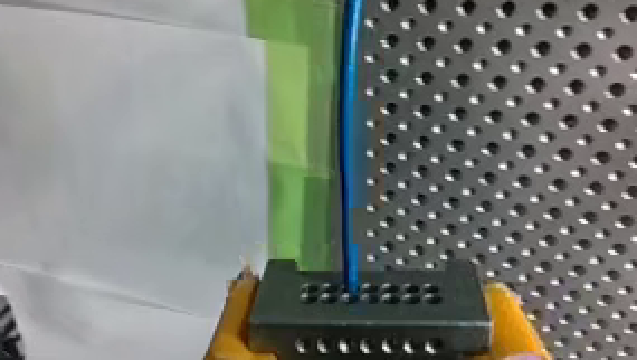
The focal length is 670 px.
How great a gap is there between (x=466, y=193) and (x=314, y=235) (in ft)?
0.36

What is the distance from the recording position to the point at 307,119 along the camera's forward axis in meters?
0.41

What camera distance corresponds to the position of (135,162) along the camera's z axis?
475 mm

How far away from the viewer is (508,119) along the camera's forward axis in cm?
37.2

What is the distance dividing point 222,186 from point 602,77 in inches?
9.74

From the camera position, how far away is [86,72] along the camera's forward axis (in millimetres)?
443

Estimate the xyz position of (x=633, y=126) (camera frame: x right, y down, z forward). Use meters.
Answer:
(0.169, -0.029, 0.354)

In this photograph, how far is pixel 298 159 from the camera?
0.43 metres

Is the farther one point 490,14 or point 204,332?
point 204,332

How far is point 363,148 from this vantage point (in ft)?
1.34

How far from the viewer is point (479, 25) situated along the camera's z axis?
1.161 ft

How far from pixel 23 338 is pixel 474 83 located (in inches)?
19.67

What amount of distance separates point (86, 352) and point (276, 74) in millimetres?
352

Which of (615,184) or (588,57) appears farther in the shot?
(615,184)

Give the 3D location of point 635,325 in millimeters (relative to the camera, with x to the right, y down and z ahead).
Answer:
(205, 94, 422)

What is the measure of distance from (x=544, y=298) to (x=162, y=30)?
11.41 inches

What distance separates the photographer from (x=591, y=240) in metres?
0.40

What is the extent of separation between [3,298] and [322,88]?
1.334 feet

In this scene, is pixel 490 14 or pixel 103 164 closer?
pixel 490 14

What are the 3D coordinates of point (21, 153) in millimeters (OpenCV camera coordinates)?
(-215, -19, 506)

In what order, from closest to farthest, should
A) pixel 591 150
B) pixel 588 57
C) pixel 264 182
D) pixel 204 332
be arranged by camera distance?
pixel 588 57, pixel 591 150, pixel 264 182, pixel 204 332

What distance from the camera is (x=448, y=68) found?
0.37 m

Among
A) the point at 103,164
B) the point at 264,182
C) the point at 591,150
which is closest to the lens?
the point at 591,150
